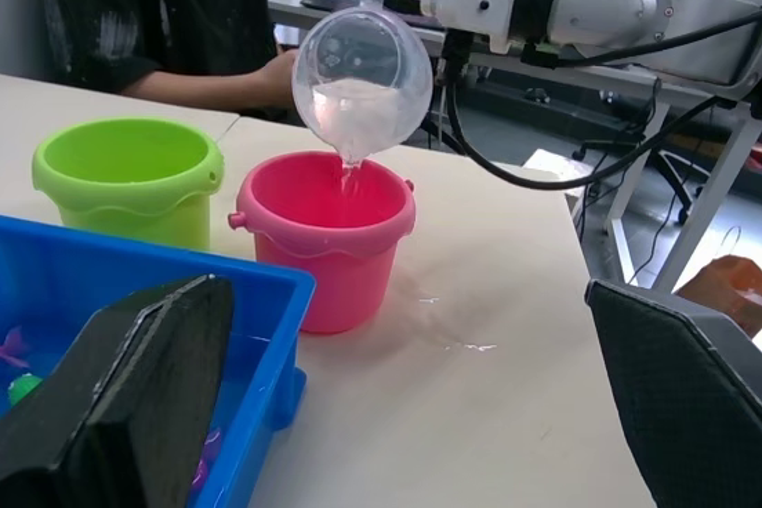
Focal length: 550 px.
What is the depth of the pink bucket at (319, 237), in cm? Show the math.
Physical size ≈ 10.2 cm
Opposite edges: (236, 201), (390, 268)
Apparent size = √((390 − 236)² + (268 − 201)²) = 168 px
Depth = focal length × physical size ÷ apparent size = 550 × 10.2 ÷ 168 = 33.4 cm
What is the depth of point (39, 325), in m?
0.322
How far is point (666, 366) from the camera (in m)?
0.074
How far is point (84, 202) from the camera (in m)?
0.300
